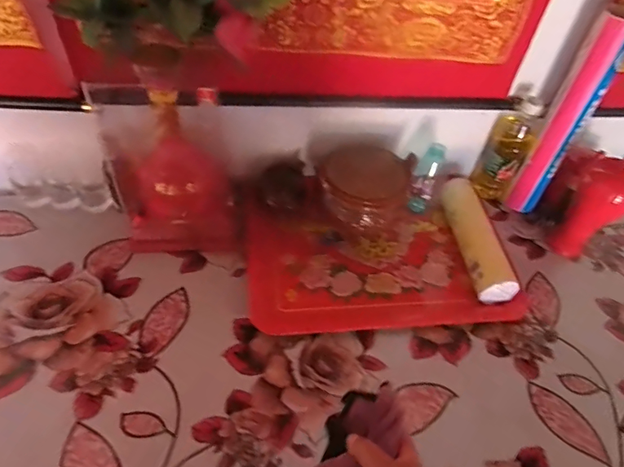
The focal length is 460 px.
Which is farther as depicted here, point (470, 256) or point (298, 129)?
point (298, 129)

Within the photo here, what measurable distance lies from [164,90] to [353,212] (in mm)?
327

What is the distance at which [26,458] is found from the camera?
56.3 centimetres

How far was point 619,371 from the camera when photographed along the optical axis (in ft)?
2.138

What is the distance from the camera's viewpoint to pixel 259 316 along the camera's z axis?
68.4 cm

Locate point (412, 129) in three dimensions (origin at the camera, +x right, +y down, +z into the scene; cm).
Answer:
(18.1, -18.5, 80.2)

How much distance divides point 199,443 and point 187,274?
256 mm

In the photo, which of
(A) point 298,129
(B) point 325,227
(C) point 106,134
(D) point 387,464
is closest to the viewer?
(D) point 387,464

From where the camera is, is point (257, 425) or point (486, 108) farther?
point (486, 108)

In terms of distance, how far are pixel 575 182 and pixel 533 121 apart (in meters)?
0.130

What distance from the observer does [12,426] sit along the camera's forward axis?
1.904 feet

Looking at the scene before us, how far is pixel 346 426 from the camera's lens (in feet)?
1.525

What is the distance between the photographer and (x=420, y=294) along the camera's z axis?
728 millimetres

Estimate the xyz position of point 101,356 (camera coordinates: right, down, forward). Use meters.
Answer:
(-0.281, 0.165, 0.637)

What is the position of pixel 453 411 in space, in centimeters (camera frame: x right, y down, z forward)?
(19.2, 23.8, 61.2)

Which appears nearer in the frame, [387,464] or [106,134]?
[387,464]

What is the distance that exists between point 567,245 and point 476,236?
0.540ft

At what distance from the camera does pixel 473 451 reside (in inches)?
22.73

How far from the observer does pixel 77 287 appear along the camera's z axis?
2.311 ft

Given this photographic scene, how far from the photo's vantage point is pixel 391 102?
0.771m

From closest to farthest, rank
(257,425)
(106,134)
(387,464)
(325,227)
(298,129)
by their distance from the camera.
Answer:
1. (387,464)
2. (257,425)
3. (106,134)
4. (325,227)
5. (298,129)

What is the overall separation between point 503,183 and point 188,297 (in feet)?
1.981

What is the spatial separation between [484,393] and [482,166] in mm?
421
